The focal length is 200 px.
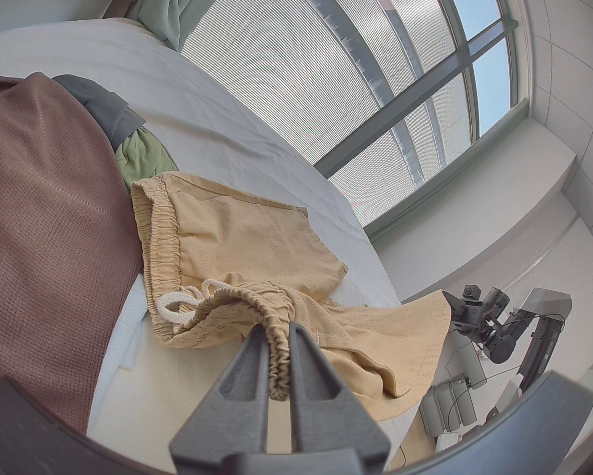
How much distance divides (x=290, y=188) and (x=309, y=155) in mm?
921

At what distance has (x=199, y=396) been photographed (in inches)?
5.60

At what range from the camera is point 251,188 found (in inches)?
16.85

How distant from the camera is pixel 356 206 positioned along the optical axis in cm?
192.7

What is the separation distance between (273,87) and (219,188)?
102.0 cm

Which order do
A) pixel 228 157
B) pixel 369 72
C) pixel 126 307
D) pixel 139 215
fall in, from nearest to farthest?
1. pixel 126 307
2. pixel 139 215
3. pixel 228 157
4. pixel 369 72

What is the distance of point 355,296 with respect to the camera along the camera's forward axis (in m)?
0.56

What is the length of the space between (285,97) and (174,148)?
3.361ft

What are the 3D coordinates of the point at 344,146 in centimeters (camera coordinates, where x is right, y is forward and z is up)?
(38.9, 143.2, 70.2)

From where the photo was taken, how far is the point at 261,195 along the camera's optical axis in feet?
1.48

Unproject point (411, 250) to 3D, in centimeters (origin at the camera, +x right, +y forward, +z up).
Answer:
(121.9, 196.5, -15.2)

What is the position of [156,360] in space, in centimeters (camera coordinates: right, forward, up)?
(-11.9, 13.3, -11.2)

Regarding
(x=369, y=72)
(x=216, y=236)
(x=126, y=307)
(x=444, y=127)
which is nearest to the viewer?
(x=126, y=307)

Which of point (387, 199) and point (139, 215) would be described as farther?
point (387, 199)

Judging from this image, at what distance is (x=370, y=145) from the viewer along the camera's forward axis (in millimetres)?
1430

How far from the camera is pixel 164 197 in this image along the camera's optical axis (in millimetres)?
173

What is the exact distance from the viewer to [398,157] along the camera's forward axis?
157.8 centimetres

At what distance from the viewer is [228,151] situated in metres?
0.43

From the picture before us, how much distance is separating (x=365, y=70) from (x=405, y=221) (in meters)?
1.57

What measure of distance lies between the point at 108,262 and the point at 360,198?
1939mm

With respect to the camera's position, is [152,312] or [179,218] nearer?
[152,312]

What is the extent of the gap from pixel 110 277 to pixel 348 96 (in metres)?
1.50

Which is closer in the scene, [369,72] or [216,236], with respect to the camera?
[216,236]
